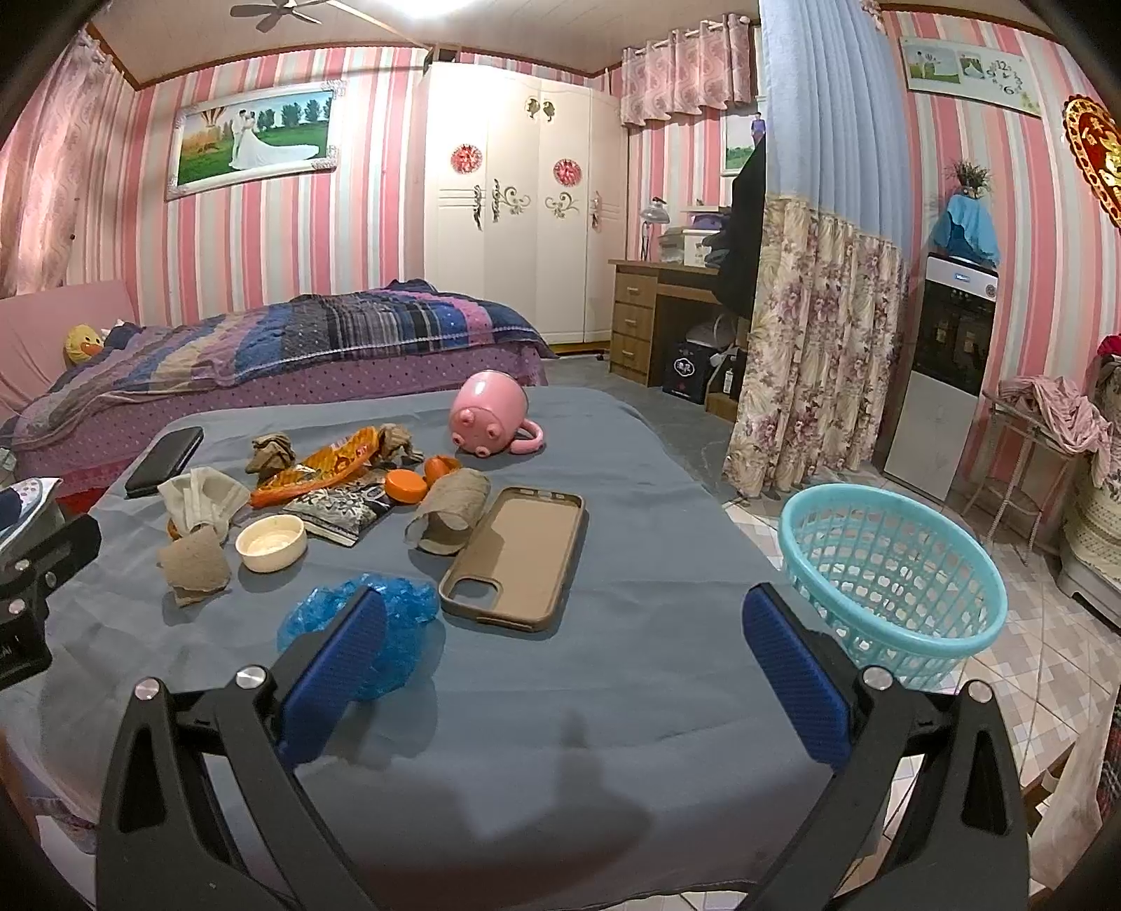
### Suppose a robot drags the turquoise basket seen at (x=894, y=582) a little to the left. Relative to the image, is that toward the centre or away from the centre?
toward the centre

### Which side of the turquoise basket seen at (x=894, y=582) would you tap to send it toward the middle of the picture, left or right?
right

